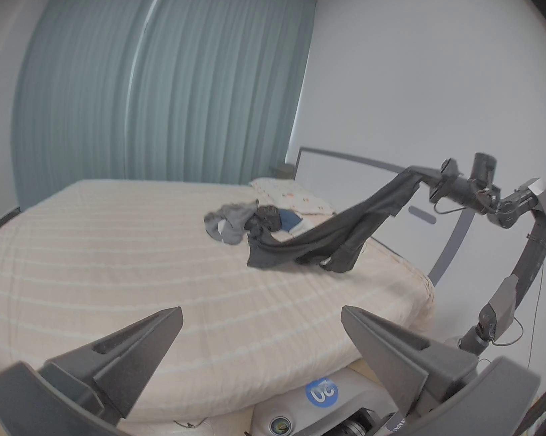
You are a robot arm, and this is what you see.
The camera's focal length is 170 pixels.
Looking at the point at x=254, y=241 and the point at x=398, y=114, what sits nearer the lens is the point at x=254, y=241.
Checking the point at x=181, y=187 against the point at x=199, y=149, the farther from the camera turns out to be the point at x=199, y=149.
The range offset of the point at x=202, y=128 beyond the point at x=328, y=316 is 107.8 centimetres.
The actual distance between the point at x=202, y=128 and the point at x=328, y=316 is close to 176.3 centimetres.
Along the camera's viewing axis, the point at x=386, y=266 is 70.7 centimetres out.
